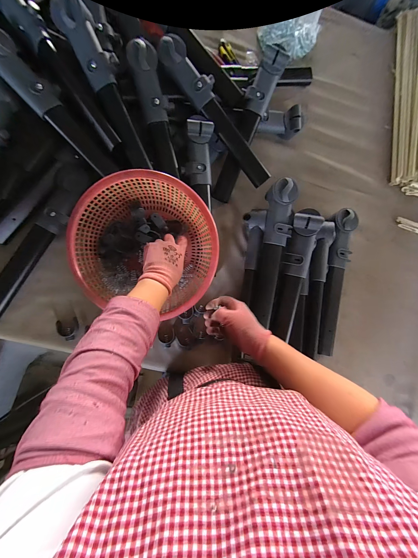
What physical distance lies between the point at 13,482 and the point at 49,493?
0.041 metres

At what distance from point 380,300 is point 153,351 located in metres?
0.633

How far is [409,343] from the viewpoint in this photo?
617mm

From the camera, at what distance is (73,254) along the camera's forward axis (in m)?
0.446

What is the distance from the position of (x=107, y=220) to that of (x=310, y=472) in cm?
55.0

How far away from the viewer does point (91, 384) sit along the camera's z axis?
24.0 cm

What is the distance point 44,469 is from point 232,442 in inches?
6.27

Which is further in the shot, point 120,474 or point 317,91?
point 317,91

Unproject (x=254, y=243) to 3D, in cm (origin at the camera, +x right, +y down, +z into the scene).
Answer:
(11.3, -8.7, 54.2)

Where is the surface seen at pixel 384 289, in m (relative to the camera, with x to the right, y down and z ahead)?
(0.494, 0.030, 0.618)

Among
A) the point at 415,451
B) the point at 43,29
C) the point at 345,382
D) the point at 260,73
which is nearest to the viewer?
the point at 415,451

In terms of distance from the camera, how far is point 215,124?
54.7 centimetres

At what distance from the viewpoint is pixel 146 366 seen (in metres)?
0.532

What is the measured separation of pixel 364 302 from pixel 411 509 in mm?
549

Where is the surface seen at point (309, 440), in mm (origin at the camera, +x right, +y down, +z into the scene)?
(86, 139, 189)

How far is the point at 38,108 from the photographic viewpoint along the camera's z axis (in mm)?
456

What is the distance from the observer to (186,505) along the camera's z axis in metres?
0.155

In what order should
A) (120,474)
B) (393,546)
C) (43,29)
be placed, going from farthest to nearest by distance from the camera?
(43,29)
(120,474)
(393,546)

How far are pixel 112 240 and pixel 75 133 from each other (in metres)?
0.239

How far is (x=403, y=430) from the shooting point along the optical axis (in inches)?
10.15

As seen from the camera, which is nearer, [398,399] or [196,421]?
[196,421]

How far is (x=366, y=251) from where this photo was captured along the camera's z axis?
2.050ft

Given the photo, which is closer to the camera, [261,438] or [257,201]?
[261,438]
